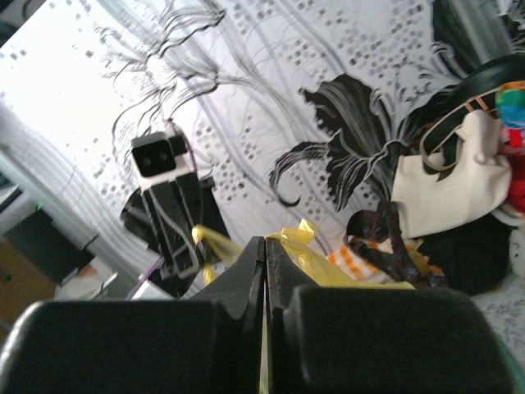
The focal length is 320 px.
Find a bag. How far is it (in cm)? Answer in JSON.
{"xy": [436, 204], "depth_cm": 67.5}
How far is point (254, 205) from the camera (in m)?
0.84
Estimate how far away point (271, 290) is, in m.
0.08
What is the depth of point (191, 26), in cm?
68.3
